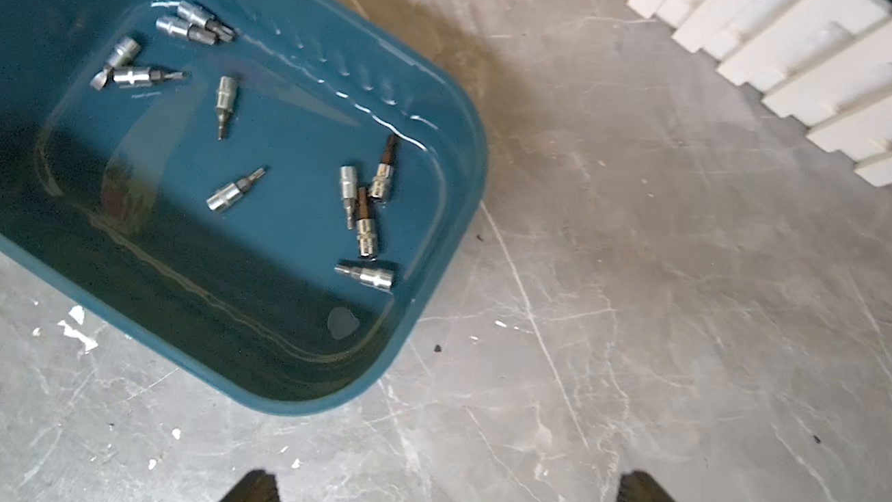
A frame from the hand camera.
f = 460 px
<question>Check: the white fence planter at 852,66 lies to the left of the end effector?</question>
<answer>no</answer>
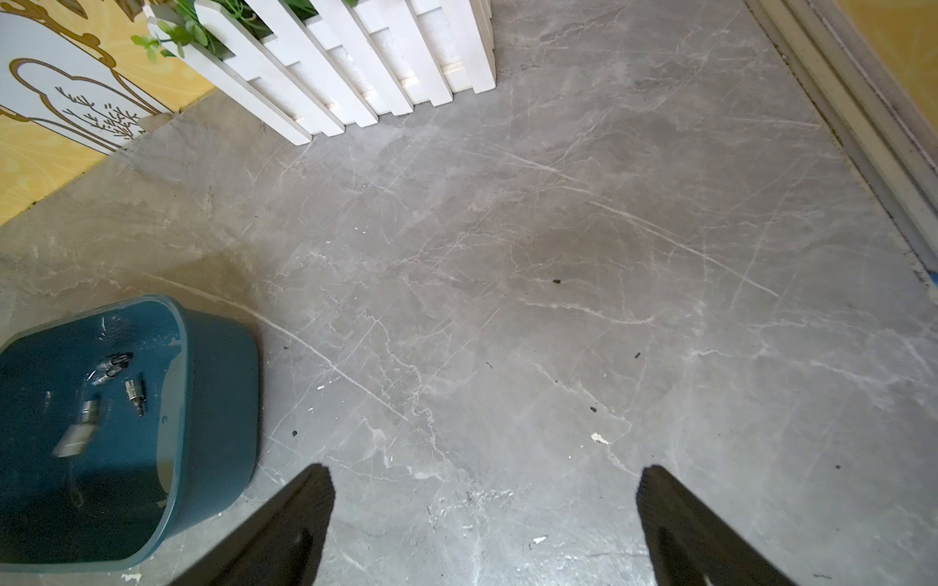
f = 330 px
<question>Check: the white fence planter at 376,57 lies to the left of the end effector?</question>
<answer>yes</answer>
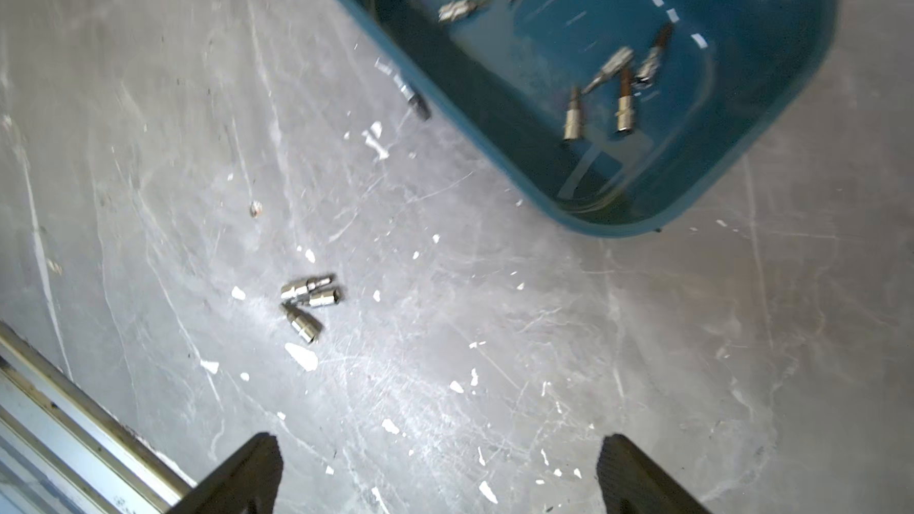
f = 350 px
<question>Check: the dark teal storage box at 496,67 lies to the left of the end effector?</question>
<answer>no</answer>
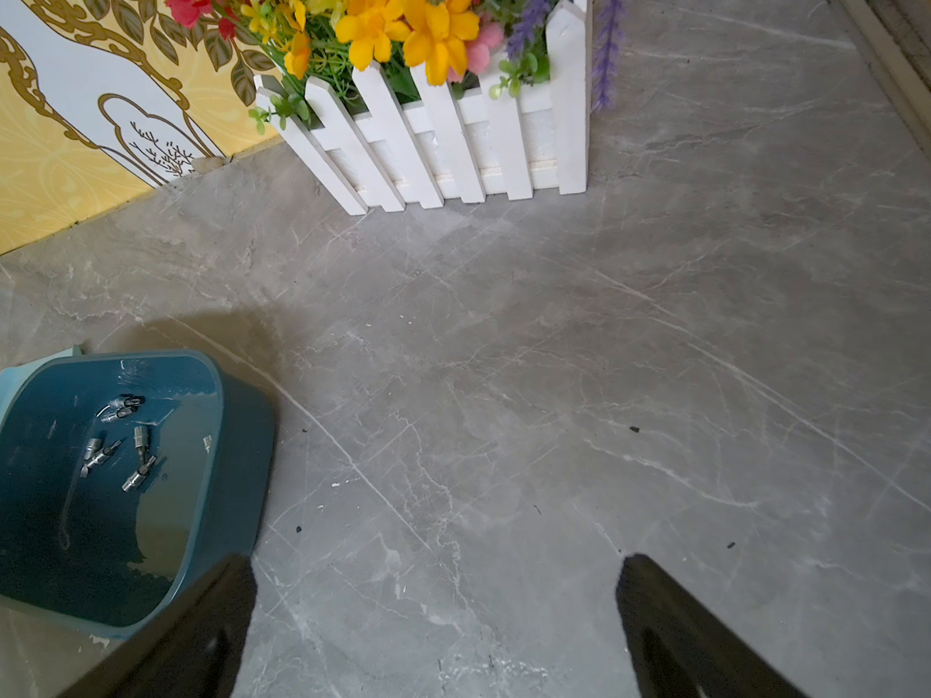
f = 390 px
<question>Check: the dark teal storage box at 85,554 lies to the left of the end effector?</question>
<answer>yes</answer>
